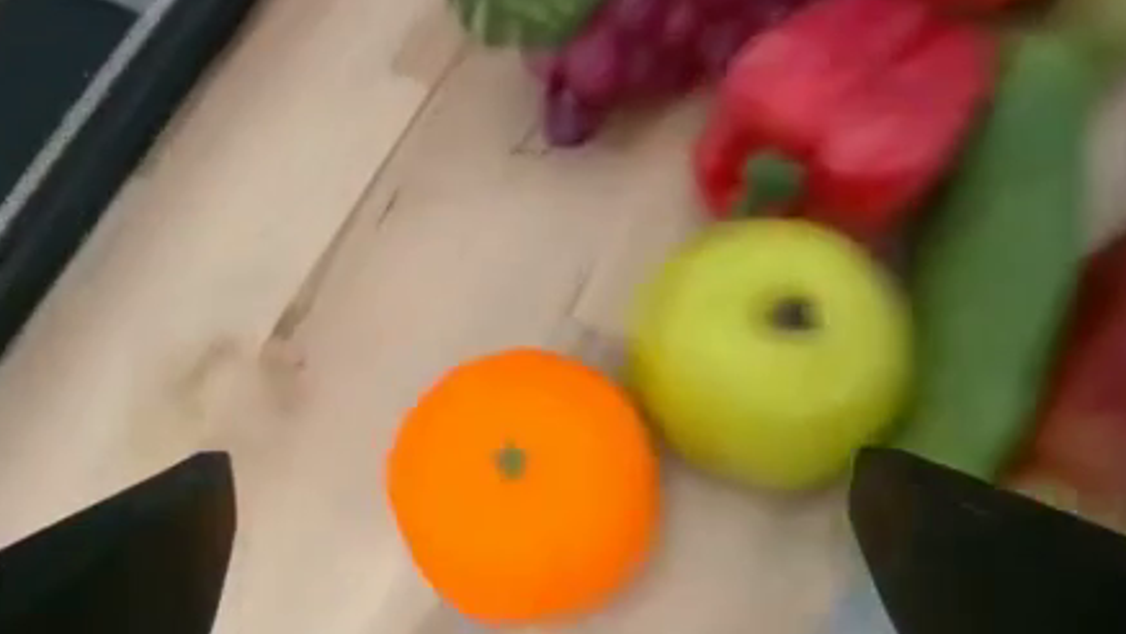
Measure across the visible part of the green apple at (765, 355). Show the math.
True size ≈ 7.3 cm
Opposite edges: (673, 448), (868, 253)
Apparent size = sqrt((868 - 673)^2 + (448 - 253)^2) = 276 px
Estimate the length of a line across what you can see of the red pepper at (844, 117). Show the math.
True size ≈ 6.5 cm
Opposite edges: (731, 67), (950, 164)
Apparent size = sqrt((950 - 731)^2 + (164 - 67)^2) = 240 px
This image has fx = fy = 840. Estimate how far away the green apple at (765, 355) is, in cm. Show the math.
Distance from the camera = focal length * true size / apparent size = 840 * 7.3 / 276 = 22.2 cm
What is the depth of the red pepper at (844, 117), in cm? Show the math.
Distance from the camera = focal length * true size / apparent size = 840 * 6.5 / 240 = 22.8 cm
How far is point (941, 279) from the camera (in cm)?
23.3
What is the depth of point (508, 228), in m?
0.296
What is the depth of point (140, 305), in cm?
31.6
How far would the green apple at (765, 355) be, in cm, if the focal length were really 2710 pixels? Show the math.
Distance from the camera = focal length * true size / apparent size = 2710 * 7.3 / 276 = 71.7 cm
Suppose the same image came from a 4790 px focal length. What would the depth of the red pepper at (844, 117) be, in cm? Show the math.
Distance from the camera = focal length * true size / apparent size = 4790 * 6.5 / 240 = 129.7 cm
